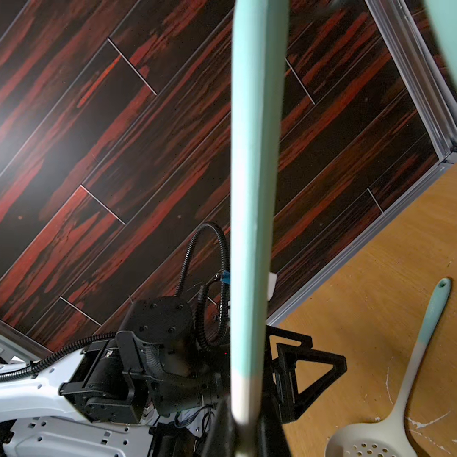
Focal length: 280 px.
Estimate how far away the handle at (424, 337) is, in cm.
39.6
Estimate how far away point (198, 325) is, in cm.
27.6
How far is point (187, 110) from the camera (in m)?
0.551
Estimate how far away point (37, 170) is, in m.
0.554
